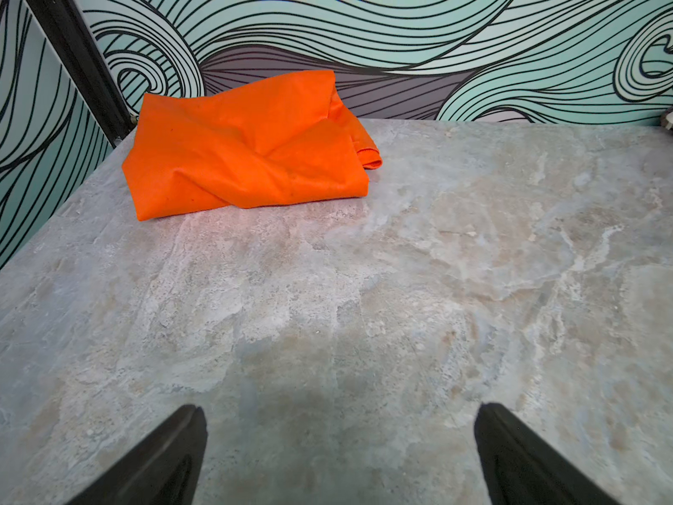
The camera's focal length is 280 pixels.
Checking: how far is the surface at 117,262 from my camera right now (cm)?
Somewhere near 23.5 centimetres.

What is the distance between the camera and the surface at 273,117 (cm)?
Depth: 30.7 centimetres.

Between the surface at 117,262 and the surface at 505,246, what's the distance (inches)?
Just about 12.9 inches.

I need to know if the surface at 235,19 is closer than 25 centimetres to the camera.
Nope

